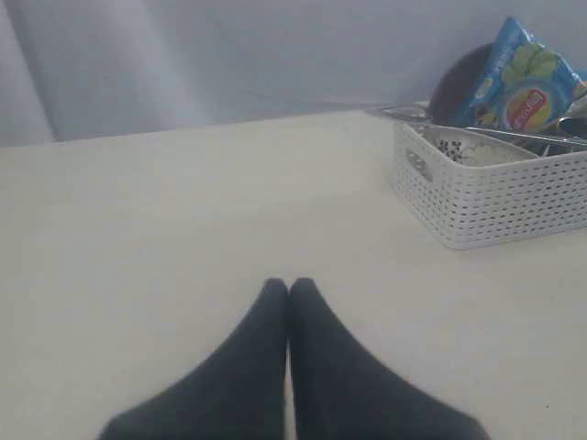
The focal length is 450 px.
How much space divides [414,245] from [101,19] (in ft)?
1.618

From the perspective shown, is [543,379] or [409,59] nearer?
[543,379]

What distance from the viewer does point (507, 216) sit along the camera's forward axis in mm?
419

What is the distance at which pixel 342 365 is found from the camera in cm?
7.4

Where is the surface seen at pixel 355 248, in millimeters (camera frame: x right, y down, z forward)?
(60, 46, 425)

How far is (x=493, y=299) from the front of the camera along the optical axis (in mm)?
368

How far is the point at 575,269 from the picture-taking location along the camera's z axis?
1.290ft

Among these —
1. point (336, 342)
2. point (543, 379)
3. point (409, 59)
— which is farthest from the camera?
point (409, 59)

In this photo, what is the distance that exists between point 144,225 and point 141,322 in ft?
0.450

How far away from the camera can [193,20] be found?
2.057 feet

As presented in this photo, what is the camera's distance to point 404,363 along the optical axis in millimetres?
319

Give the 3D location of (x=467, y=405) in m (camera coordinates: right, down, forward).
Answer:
(0.112, 0.131, 0.291)

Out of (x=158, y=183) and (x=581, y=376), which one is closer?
(x=581, y=376)

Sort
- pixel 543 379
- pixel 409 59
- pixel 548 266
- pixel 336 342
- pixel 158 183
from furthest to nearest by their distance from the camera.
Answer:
1. pixel 409 59
2. pixel 158 183
3. pixel 548 266
4. pixel 543 379
5. pixel 336 342

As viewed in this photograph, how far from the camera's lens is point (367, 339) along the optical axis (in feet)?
1.106

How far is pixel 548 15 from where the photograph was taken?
0.743 meters

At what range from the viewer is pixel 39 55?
0.607 meters

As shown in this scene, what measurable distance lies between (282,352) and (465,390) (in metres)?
0.265

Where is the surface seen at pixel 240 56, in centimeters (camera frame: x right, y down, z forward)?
(-7.5, -21.1, 66.8)

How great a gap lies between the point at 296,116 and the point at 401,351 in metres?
0.465

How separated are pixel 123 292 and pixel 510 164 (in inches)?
13.48

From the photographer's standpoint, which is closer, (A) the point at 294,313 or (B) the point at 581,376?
(A) the point at 294,313

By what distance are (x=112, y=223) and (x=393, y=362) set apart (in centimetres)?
32.0
